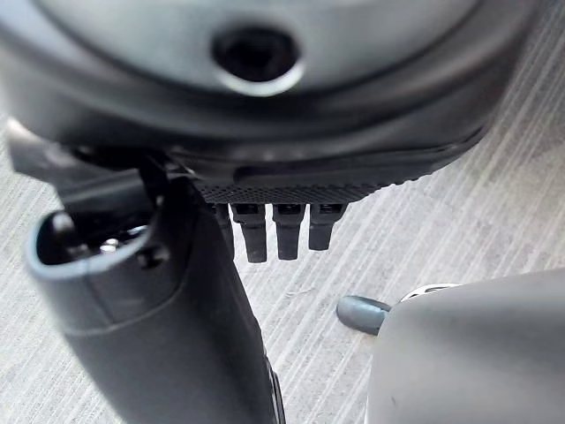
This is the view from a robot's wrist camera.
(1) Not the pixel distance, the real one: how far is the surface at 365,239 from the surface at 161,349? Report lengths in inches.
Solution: 21.4
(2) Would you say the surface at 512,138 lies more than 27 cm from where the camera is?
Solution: Yes
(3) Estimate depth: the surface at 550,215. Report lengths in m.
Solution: 0.536
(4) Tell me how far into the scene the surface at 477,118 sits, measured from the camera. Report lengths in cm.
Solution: 6.5
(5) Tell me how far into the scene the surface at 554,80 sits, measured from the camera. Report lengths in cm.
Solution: 56.7
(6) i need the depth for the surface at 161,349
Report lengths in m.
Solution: 0.053
